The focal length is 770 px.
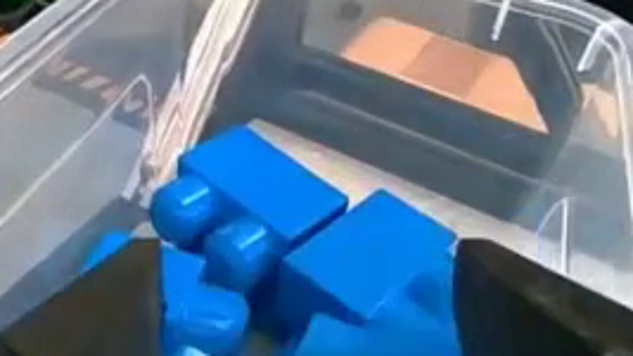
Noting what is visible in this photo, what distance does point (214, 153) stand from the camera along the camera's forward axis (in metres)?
0.320

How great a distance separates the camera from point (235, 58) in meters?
0.348

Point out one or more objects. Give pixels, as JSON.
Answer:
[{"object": "clear plastic bin", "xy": [591, 79]}]

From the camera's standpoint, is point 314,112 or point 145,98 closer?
point 145,98

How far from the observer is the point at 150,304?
0.089 meters

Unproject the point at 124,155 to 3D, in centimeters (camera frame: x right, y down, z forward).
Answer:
(-7.6, -0.9, 29.7)

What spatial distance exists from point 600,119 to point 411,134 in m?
0.102

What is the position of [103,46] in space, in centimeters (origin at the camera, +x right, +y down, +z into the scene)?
(-7.3, -4.5, 25.6)

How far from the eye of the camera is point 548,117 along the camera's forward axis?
319mm

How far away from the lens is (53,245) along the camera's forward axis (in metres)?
0.258

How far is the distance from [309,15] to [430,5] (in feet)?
0.175

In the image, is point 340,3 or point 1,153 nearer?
point 1,153

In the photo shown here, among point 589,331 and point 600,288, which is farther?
point 600,288

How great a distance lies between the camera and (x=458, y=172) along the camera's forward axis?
35.7cm

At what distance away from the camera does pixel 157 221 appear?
30.7cm

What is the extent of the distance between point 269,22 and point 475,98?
9.5cm

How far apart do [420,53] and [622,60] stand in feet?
0.274

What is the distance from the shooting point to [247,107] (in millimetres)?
368
